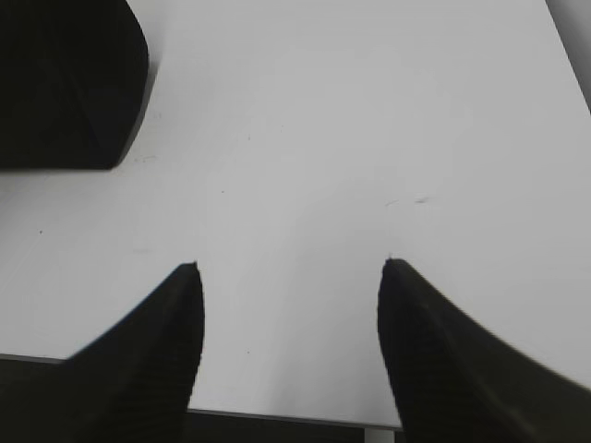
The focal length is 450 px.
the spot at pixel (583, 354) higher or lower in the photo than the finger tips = Lower
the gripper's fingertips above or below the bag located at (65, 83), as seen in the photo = Below
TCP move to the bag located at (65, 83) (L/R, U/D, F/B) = Left: 165 mm, up: 15 mm, forward: 252 mm
